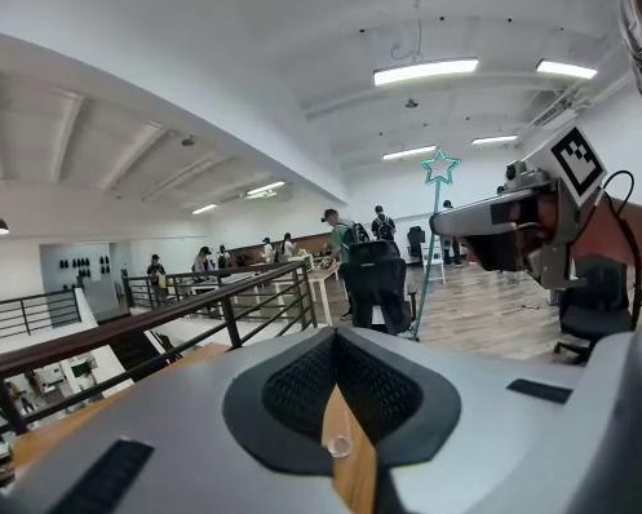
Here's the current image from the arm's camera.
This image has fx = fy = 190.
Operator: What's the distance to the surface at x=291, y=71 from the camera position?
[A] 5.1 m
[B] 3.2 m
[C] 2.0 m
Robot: [C]
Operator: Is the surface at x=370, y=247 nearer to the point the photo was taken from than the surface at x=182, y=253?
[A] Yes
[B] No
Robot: [A]
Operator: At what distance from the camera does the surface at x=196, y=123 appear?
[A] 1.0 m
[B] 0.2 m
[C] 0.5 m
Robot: [A]
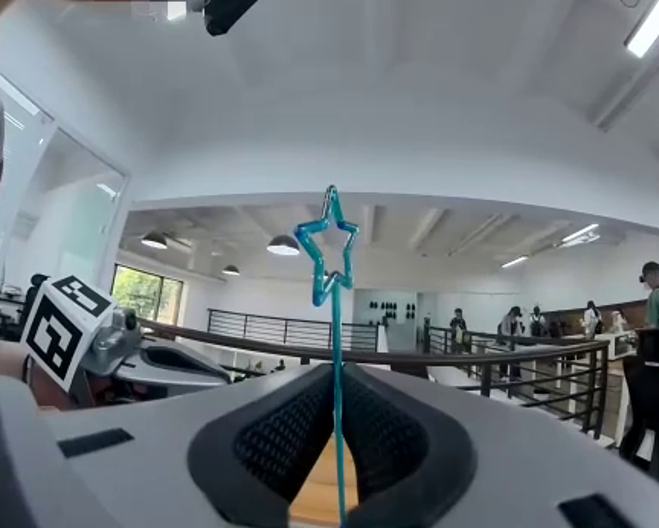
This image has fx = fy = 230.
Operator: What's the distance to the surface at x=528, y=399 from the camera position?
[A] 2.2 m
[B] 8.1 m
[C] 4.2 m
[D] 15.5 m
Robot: [A]
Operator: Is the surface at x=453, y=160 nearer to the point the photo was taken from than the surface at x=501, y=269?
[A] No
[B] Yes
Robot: [B]
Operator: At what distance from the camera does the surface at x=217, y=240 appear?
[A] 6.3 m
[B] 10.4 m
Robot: [A]
